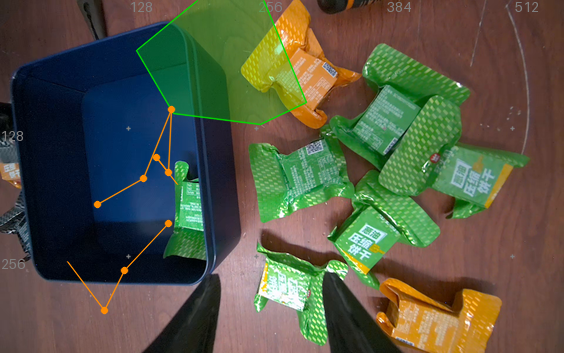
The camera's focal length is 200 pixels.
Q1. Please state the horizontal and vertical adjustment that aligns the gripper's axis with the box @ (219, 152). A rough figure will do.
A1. left: 5 cm, up: 3 cm

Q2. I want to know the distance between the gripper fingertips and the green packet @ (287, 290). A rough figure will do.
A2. 9 cm

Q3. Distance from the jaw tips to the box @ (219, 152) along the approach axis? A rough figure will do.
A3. 9 cm

